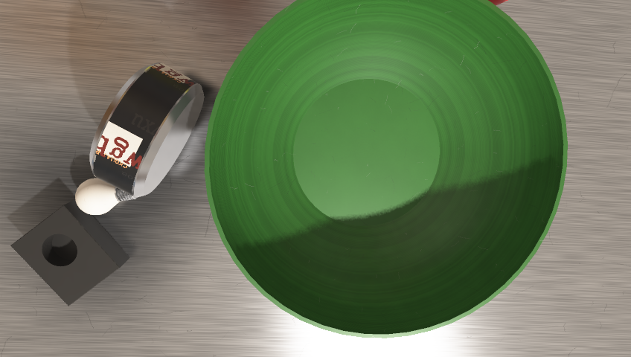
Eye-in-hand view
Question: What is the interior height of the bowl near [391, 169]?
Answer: 0.075 m

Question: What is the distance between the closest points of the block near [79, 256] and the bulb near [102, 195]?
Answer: 0.005 m

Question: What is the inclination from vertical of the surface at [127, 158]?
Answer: 73°

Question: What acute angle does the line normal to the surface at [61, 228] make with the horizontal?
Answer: 90°

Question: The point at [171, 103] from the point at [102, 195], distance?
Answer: 0.105 m

